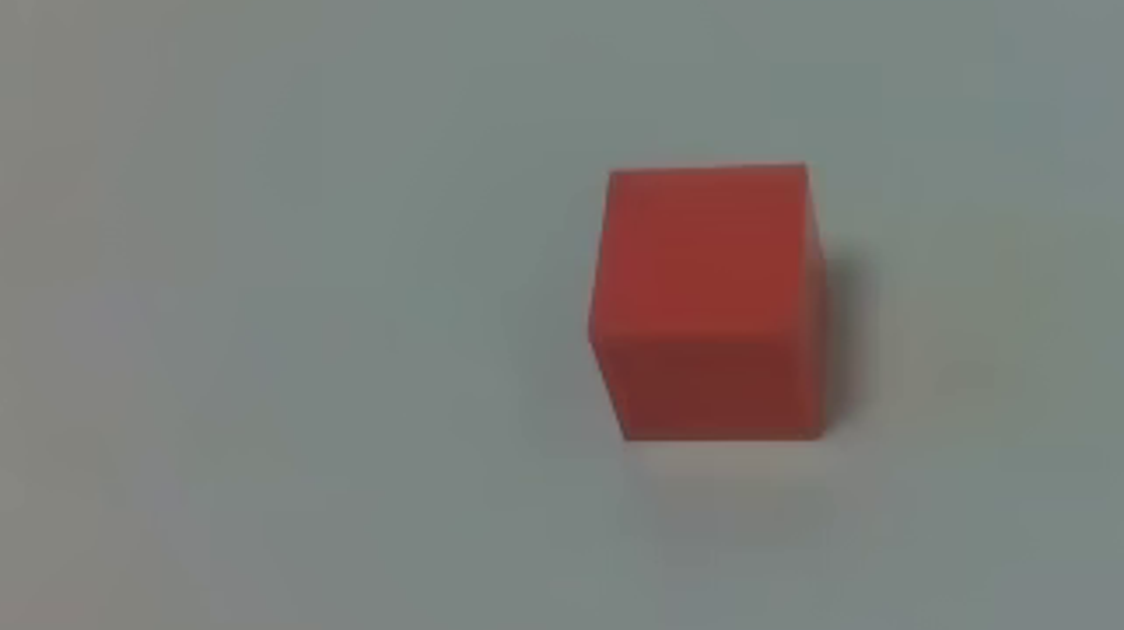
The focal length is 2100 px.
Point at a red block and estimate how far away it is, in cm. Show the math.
Location: (712, 267)
Edges: (707, 169), (707, 439)
Apparent size = 439 - 169 = 270 px
True size: about 5.4 cm
Distance from the camera = focal length * true size / apparent size = 2100 * 5.4 / 270 = 42.0 cm
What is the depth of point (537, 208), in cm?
46.7
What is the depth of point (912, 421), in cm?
42.0
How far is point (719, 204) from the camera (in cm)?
40.7
